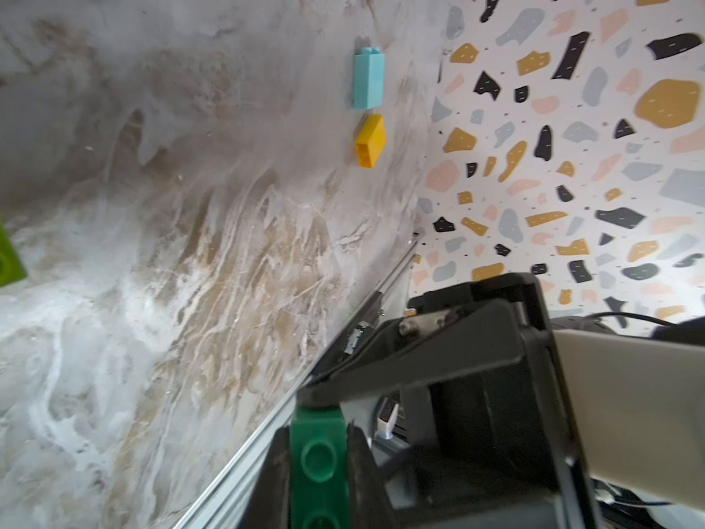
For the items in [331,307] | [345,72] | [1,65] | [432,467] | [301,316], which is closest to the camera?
[1,65]

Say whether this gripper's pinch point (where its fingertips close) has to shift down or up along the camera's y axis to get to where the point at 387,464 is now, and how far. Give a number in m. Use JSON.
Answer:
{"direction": "down", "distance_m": 0.033}

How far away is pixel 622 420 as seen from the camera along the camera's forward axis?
0.116m

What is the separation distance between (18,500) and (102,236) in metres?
0.115

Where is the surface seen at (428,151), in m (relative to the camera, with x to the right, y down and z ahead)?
(0.142, -0.201, 0.600)

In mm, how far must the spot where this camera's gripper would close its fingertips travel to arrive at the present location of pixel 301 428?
16

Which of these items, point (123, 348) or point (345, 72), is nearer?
point (123, 348)

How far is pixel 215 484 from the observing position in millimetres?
237

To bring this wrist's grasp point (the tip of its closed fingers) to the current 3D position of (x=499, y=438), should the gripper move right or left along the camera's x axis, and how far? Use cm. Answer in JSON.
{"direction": "right", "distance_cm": 6.8}

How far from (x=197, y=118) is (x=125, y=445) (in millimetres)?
173

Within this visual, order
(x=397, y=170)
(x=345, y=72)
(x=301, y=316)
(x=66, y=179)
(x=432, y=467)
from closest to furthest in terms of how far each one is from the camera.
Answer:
(x=66, y=179), (x=432, y=467), (x=345, y=72), (x=301, y=316), (x=397, y=170)

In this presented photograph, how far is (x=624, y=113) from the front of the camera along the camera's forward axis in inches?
19.28

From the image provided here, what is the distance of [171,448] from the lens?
183mm

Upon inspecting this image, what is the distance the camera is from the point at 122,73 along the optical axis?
113mm

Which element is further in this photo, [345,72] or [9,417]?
[345,72]

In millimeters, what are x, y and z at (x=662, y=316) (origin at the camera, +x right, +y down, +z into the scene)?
(526, 85, 569)

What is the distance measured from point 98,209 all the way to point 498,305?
166 mm

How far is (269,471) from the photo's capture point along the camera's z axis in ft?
0.233

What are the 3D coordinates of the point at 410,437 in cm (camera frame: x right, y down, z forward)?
(2.9, 8.4, 15.4)

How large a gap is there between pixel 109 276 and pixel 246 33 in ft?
0.456

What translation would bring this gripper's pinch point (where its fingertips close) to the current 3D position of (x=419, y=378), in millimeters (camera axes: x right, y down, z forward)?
(33, -18, 10)

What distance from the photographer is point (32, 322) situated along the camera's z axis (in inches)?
4.06

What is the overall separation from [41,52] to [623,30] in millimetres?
638

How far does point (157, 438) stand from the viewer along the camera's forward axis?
6.74 inches

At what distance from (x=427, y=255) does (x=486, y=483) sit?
590mm

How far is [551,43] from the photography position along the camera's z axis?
19.20 inches

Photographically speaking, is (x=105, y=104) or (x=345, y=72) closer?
(x=105, y=104)
